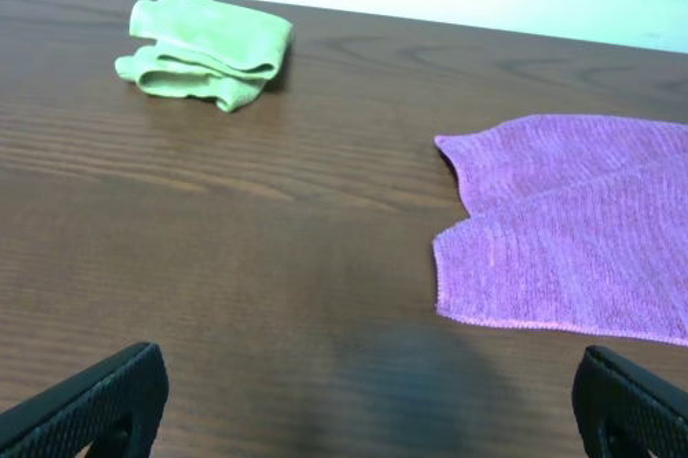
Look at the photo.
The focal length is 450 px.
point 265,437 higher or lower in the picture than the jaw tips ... lower
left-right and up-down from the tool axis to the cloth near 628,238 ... right: 19.1 centimetres; down: 8.8 centimetres
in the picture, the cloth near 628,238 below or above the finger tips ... above
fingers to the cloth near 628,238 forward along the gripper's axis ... 21.2 centimetres
